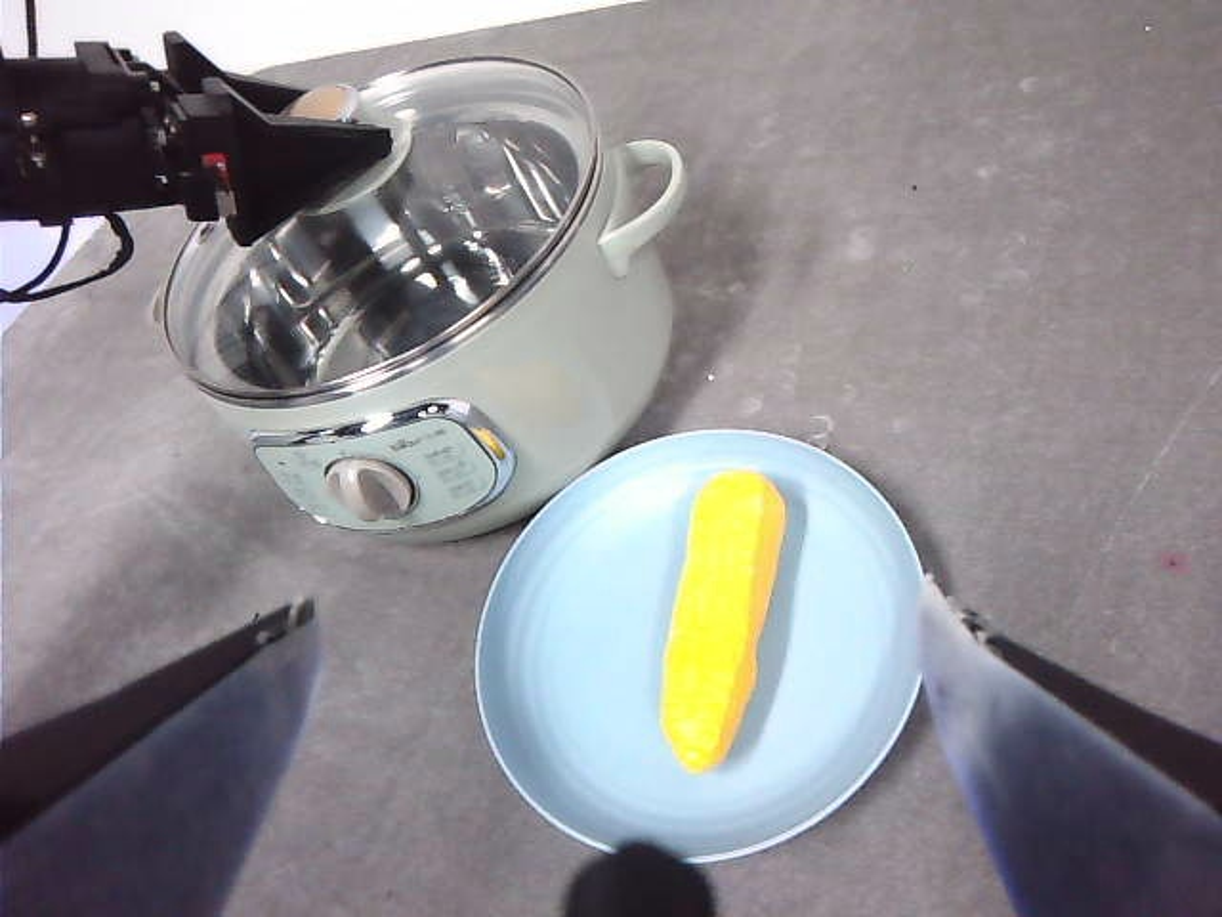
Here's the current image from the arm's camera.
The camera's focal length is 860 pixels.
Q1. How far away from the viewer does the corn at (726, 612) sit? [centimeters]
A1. 35.4

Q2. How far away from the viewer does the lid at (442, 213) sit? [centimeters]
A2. 53.6

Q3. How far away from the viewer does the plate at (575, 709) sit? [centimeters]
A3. 38.4

